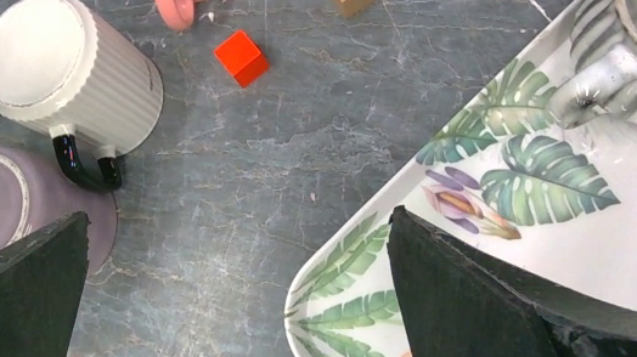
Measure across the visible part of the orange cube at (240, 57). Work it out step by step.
Real span: about 3.3 cm
Edges: (226, 39), (256, 77)
Span in pixels = sqrt((256 - 226)^2 + (77 - 39)^2) = 48 px
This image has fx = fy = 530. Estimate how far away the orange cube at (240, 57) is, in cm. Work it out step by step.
Depth = focal length * real span / span in pixels = 530 * 3.3 / 48 = 36.4 cm
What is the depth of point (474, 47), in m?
0.339
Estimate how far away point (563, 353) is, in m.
0.069
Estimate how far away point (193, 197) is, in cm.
36.9
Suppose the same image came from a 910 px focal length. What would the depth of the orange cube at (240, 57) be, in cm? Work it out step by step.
Depth = focal length * real span / span in pixels = 910 * 3.3 / 48 = 62.6 cm
